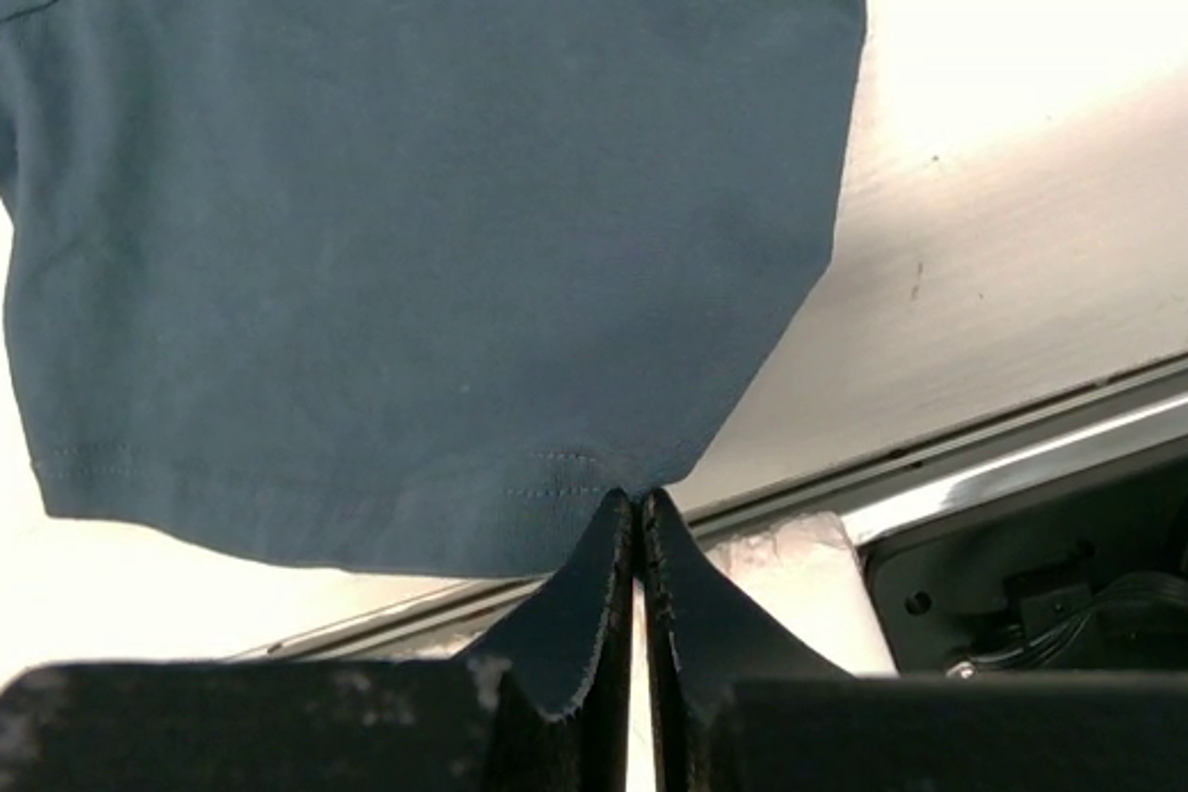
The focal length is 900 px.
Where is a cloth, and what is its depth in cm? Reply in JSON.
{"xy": [407, 149], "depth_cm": 20.7}
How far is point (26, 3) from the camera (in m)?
0.20
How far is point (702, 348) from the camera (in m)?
0.21
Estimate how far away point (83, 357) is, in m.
0.22
